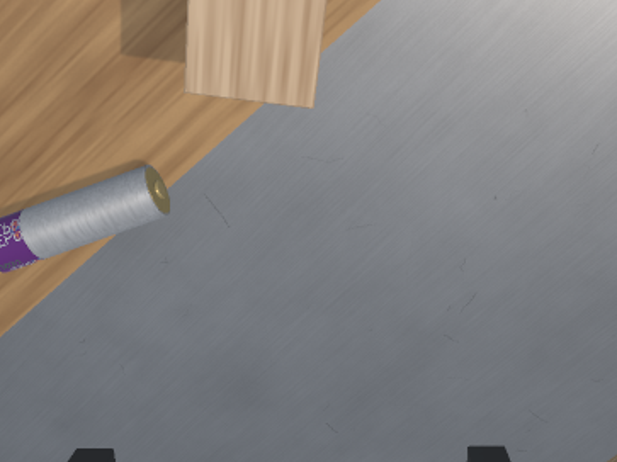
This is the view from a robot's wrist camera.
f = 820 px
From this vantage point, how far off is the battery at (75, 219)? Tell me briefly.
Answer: Estimated at 317 millimetres.
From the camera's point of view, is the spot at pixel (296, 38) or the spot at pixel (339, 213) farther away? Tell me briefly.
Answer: That would be the spot at pixel (339, 213).
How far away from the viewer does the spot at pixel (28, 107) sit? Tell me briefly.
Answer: The depth is 317 millimetres.
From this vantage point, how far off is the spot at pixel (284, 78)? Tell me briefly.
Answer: 254 millimetres, roughly.
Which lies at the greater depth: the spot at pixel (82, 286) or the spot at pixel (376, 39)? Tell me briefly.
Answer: It would be the spot at pixel (82, 286).
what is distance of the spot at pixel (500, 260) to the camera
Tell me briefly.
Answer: Around 351 millimetres.
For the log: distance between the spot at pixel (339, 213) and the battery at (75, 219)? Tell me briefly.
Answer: Best guess: 102 millimetres.
